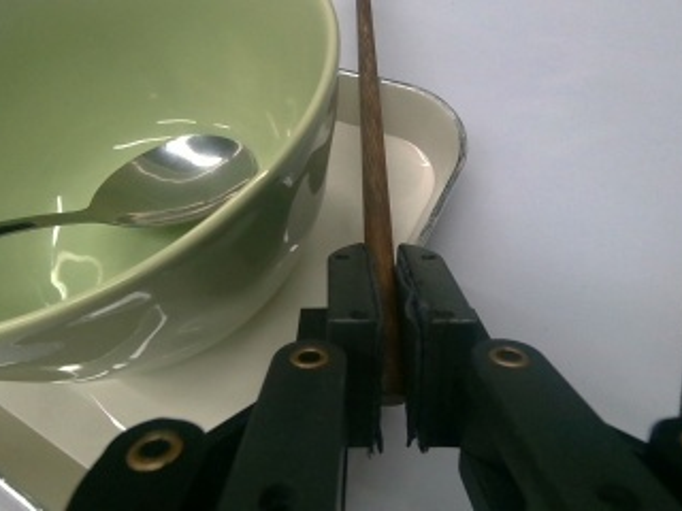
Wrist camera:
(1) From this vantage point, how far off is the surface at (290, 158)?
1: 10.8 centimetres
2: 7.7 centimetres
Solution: 2: 7.7 centimetres
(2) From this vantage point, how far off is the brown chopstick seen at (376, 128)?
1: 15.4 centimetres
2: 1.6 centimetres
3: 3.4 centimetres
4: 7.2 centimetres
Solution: 1: 15.4 centimetres
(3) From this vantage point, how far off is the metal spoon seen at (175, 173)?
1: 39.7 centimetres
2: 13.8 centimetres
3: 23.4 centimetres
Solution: 2: 13.8 centimetres
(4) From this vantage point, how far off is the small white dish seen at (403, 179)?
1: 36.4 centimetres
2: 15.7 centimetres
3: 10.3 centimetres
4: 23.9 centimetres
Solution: 2: 15.7 centimetres
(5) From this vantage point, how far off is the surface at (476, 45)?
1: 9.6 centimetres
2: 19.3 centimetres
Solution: 2: 19.3 centimetres
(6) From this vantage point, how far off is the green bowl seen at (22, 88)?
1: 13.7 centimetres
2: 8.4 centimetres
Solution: 1: 13.7 centimetres
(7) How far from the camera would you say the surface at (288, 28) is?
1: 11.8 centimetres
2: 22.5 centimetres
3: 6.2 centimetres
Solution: 1: 11.8 centimetres
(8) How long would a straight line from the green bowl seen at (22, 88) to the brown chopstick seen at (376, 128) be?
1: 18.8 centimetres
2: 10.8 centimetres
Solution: 2: 10.8 centimetres
